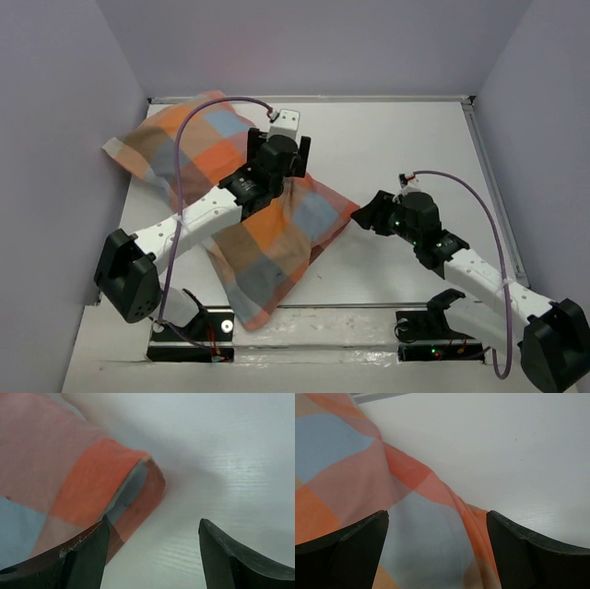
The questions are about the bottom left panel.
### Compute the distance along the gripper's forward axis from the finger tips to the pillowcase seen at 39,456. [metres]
0.065 metres

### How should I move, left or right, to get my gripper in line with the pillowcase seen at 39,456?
left

